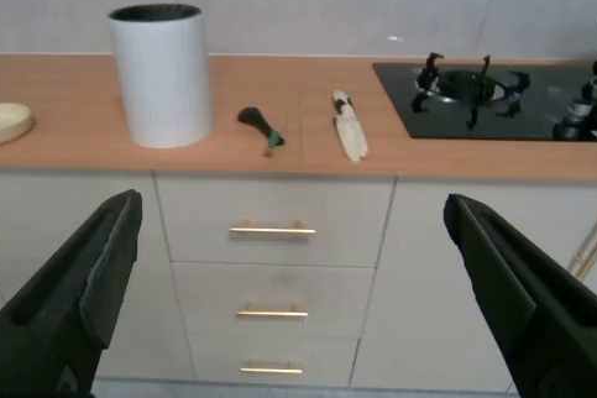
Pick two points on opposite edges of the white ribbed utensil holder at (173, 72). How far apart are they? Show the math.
Actual size ≈ 12.9 cm
Edge pixels: (119, 81), (207, 68)
Size in the image = √((207 − 119)² + (81 − 68)²) = 89 px
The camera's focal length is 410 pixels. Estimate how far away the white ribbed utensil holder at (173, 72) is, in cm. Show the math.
Depth = focal length × actual size ÷ size in the image = 410 × 12.9 ÷ 89 = 59.4 cm
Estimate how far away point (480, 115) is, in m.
0.740
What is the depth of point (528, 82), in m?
0.806
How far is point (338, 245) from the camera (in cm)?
71.5
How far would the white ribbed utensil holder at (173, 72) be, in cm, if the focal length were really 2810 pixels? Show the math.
Depth = focal length × actual size ÷ size in the image = 2810 × 12.9 ÷ 89 = 407.3 cm
